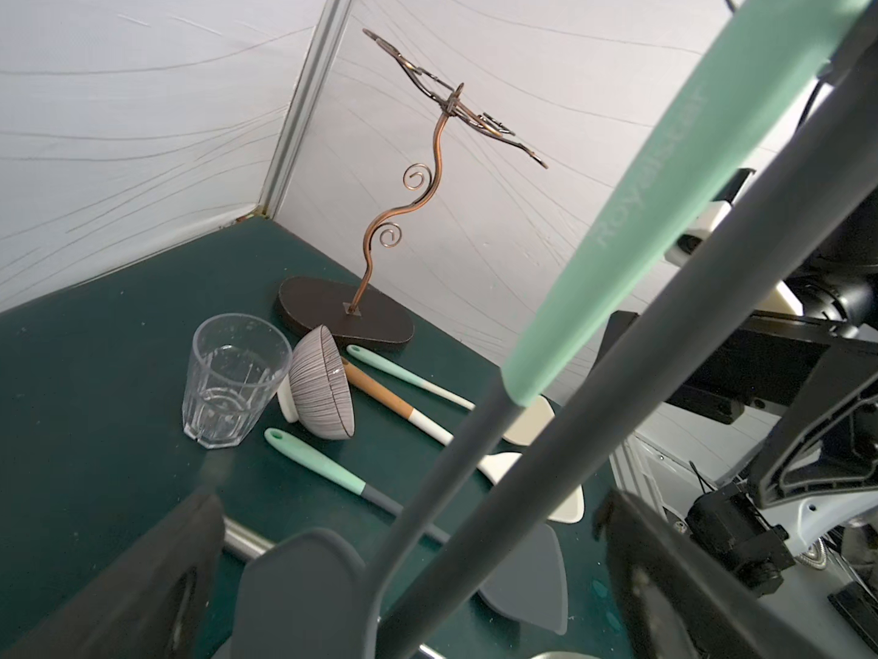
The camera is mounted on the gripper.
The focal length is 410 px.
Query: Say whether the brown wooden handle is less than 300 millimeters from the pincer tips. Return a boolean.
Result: false
